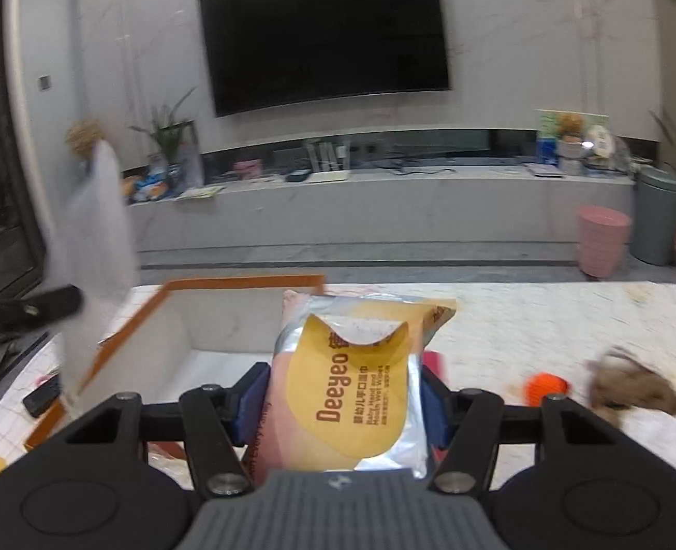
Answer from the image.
- How far away from the viewer does point (x=268, y=153) sit, in metres? Round it. Answer in JSON.
- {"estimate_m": 2.0}
- Could you tell me how far apart point (x=543, y=83) and point (x=268, y=153) really are, in metres? Round it. Answer in JSON.
- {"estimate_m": 1.5}
- In three-dimensional space, how far apart are point (x=30, y=264) and point (x=582, y=381), in metres? Round it. Answer in JSON.
- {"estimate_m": 2.8}
- Checking: how far is point (x=543, y=83) from my camera right now, in metres? Round it. Answer in JSON.
- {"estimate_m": 1.5}
